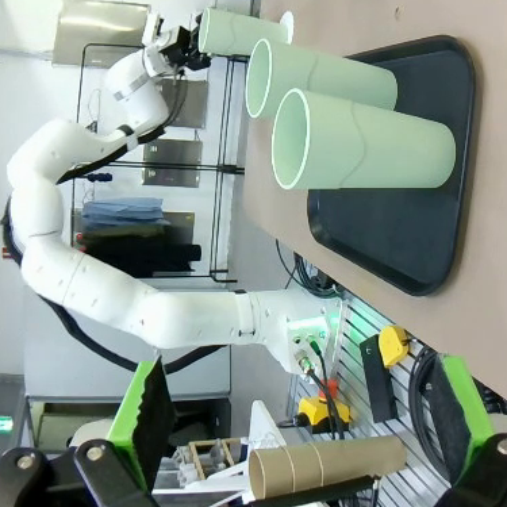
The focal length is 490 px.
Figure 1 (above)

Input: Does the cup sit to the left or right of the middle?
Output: right
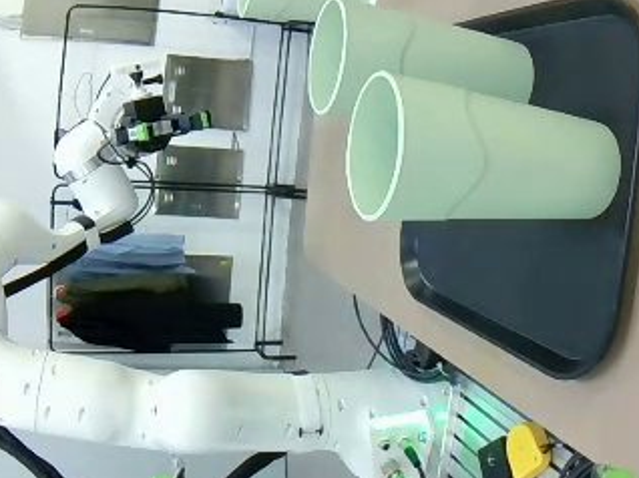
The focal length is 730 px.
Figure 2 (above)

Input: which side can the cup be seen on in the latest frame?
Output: right
